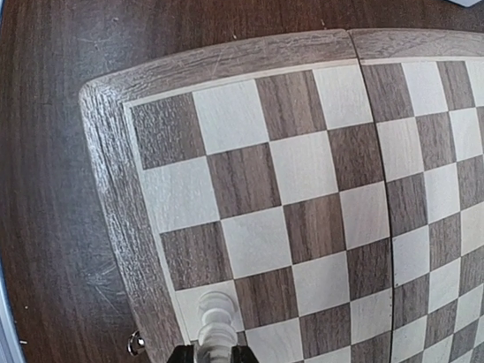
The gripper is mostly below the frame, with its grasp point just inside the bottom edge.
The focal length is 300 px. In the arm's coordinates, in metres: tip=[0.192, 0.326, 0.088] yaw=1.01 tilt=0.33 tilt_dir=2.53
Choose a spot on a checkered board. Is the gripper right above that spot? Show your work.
Checkered board: at (260, 169)
Where the gripper would land: (212, 359)
Gap right in the image ≈ 0.025 m
Gap up in the image ≈ 0.064 m
Image right, in the arm's axes = (cos(yaw), sin(yaw)) = (cos(1.01), sin(1.01)) = (0.532, 0.847)
Image up, in the arm's axes = (-sin(yaw), cos(yaw)) = (-0.847, 0.532)
Move = gap right × image right + gap up × image up = 0.025 × (0.532, 0.847) + 0.064 × (-0.847, 0.532) = (-0.041, 0.055) m
Goal = tip + move = (0.192, 0.326) + (-0.041, 0.055) = (0.151, 0.381) m
Length of the move = √((-0.041)² + 0.055²) = 0.069 m
Lined up (within 0.02 m)? 0.069 ≥ 0.02, so no
